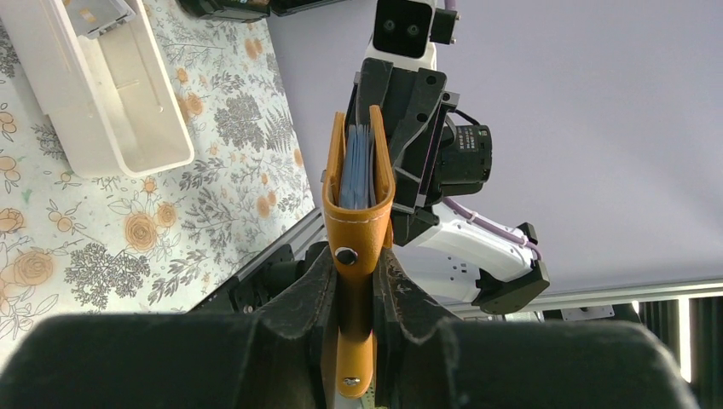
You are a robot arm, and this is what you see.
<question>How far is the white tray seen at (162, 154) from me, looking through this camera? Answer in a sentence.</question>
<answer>Looking through the camera, the white tray seen at (162, 154) is about 382 millimeters away.</answer>
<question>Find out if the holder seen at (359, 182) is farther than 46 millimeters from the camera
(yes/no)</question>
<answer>yes</answer>
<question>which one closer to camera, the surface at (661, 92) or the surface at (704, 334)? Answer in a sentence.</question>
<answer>Of the two, the surface at (661, 92) and the surface at (704, 334), the one nearest the camera is the surface at (661, 92).</answer>
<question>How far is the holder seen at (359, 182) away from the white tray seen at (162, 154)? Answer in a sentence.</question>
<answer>Between the holder seen at (359, 182) and the white tray seen at (162, 154), the distance is 344 millimeters.</answer>
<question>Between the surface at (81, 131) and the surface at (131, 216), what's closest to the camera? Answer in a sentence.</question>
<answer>Looking at the surface at (81, 131) and the surface at (131, 216), what sits nearer the lens is the surface at (81, 131).</answer>
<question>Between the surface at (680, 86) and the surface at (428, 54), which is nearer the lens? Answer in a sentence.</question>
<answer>Comparing the surface at (428, 54) and the surface at (680, 86), the smaller distance from the camera belongs to the surface at (428, 54).</answer>
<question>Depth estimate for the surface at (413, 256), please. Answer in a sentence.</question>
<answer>From the viewpoint of this photo, the surface at (413, 256) is 557 millimeters away.</answer>
